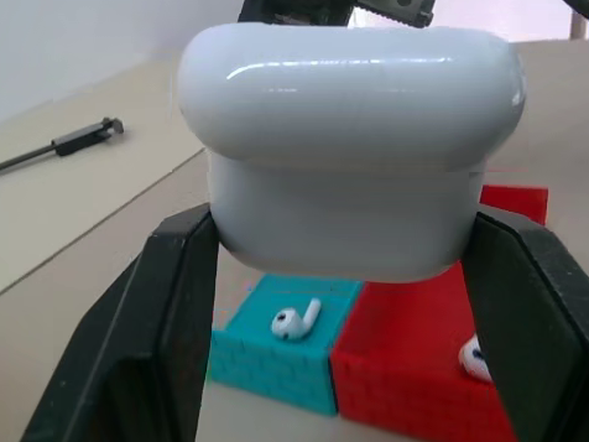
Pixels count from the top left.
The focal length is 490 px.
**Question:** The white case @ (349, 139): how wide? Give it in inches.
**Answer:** 1.7

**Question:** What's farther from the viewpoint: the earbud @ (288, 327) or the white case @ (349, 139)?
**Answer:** earbud

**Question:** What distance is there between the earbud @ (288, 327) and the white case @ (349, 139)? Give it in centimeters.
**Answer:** 16.9

